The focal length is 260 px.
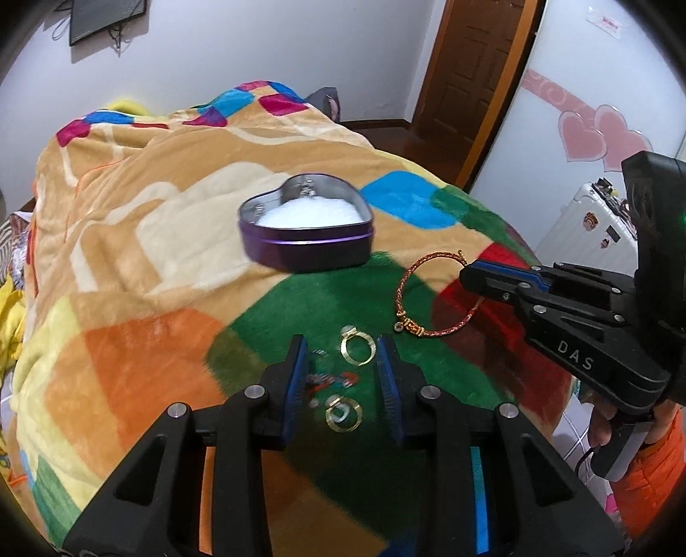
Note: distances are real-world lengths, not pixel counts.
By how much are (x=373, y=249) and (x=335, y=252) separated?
4.0 cm

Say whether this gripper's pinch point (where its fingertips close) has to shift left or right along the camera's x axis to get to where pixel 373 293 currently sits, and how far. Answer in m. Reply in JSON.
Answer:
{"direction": "right", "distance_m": 0.021}

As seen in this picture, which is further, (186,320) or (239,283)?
(239,283)

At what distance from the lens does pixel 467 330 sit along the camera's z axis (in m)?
0.17

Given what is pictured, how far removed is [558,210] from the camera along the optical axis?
78.1 centimetres

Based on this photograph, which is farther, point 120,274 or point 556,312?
point 120,274

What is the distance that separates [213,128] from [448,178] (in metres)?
1.61

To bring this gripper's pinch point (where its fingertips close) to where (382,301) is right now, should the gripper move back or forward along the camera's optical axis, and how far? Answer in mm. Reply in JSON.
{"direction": "forward", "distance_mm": 44}

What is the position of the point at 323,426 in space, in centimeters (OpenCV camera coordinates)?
(-1.0, 7.7, 12.0)

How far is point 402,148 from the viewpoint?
1.74 meters

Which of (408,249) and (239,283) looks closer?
(239,283)

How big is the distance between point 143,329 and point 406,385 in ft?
0.52

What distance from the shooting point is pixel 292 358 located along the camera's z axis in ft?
0.33

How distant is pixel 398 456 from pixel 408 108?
2.38m

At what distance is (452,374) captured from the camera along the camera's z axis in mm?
146

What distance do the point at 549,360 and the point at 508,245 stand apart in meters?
0.13

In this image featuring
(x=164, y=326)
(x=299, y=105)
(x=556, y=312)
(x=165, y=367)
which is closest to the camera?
(x=556, y=312)

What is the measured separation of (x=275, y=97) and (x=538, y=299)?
736mm

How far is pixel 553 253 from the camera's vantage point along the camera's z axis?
0.64 meters

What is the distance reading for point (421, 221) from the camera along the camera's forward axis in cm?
23.6

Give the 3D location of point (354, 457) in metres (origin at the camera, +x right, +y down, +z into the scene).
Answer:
(0.006, 0.091, 0.110)

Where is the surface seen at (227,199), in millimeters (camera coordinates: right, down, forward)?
(-115, -77, 236)

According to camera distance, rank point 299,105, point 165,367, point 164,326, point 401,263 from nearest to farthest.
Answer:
point 165,367 < point 164,326 < point 401,263 < point 299,105

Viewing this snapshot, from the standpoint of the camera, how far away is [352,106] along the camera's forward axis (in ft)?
5.29

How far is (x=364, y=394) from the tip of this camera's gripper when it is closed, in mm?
33

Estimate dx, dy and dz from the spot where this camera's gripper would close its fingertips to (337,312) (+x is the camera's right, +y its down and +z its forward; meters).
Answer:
(-0.003, -0.012, 0.037)

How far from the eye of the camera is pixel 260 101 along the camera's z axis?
56.1cm
